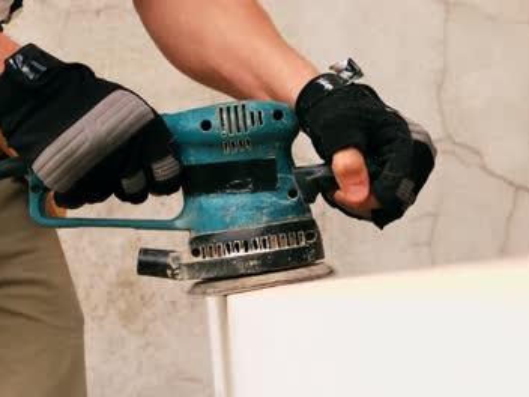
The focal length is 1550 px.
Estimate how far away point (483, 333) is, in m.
0.941
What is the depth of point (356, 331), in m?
1.022
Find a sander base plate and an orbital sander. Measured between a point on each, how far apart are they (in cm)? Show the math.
Sander base plate: at (260, 280), depth ≈ 128.6 cm
Orbital sander: at (220, 197), depth ≈ 132.7 cm
Gap across the image ≈ 7.6 cm
Depth gap = 132.7 - 128.6 = 4.1 cm
Distance = √(gap across the image² + depth gap²) = √(7.6² + 4.1²) = 8.6 cm
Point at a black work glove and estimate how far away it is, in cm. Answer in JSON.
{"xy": [81, 131], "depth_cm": 129.0}
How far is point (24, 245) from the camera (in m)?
1.548
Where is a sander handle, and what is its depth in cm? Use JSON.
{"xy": [323, 179], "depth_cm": 135.4}
